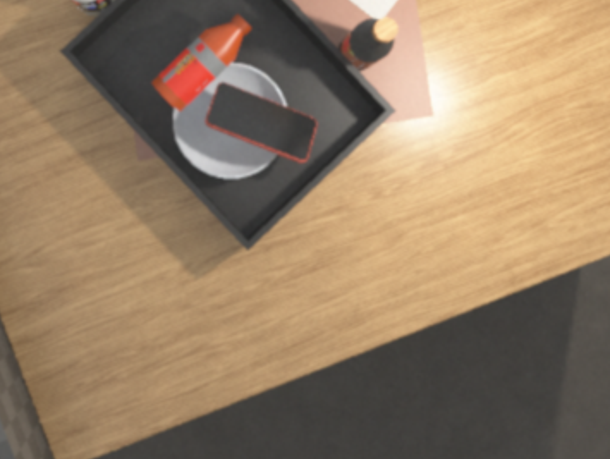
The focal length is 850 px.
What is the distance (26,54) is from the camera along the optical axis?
1.27m

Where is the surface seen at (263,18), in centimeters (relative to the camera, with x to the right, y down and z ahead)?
(-6.4, -32.8, 129.4)

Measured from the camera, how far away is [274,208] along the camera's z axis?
131.9cm

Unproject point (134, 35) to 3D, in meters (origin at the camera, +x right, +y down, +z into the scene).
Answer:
(-0.262, -0.299, 1.275)

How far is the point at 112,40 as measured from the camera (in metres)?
1.27

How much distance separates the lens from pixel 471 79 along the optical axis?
1341 millimetres

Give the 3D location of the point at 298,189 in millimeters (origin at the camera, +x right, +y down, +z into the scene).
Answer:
(-12, -62, 1302)

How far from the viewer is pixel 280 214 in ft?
4.09

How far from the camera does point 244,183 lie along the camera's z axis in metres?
1.31

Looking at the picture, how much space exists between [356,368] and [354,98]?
1080mm

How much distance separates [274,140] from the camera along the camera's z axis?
1.23 meters

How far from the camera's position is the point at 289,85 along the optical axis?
1.31m

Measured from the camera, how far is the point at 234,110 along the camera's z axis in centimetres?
122.6
